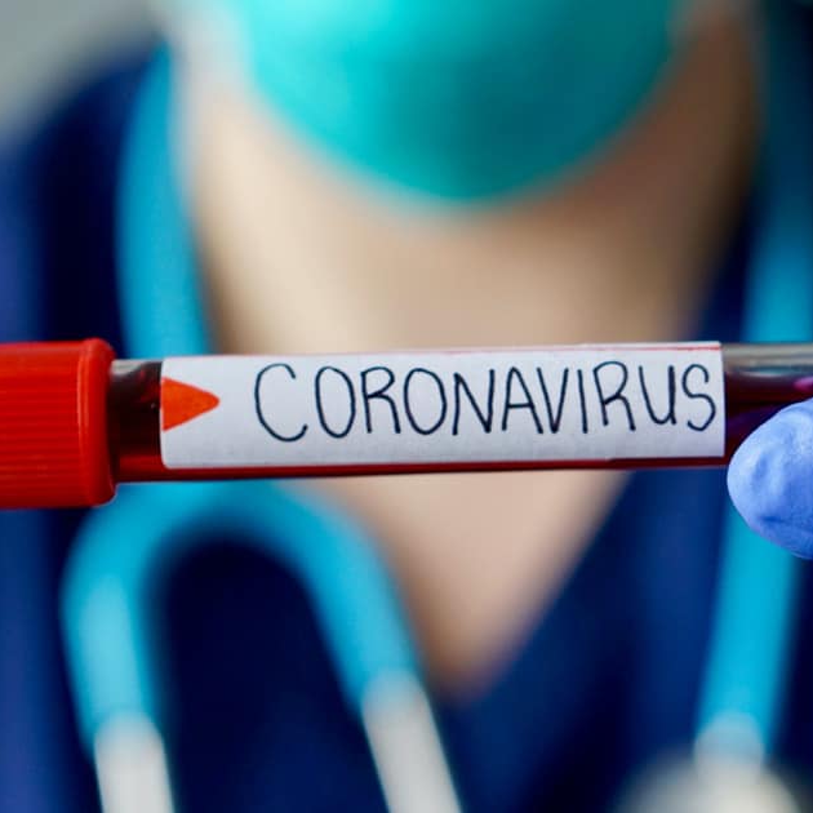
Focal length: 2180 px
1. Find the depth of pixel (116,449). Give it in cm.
22.4 cm
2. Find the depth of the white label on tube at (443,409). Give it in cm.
21.8 cm
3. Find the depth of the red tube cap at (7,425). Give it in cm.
21.9 cm
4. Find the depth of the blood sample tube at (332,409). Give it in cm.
21.9 cm
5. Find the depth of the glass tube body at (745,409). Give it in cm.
22.4 cm
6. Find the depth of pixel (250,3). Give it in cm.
27.6 cm
